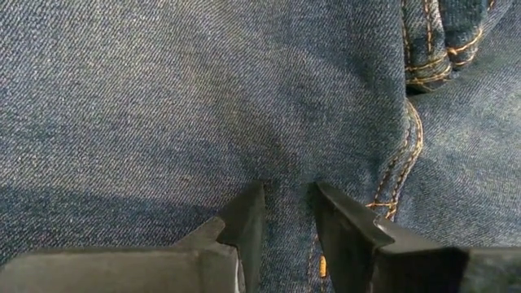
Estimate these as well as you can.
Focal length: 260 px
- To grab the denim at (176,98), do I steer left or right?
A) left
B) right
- A
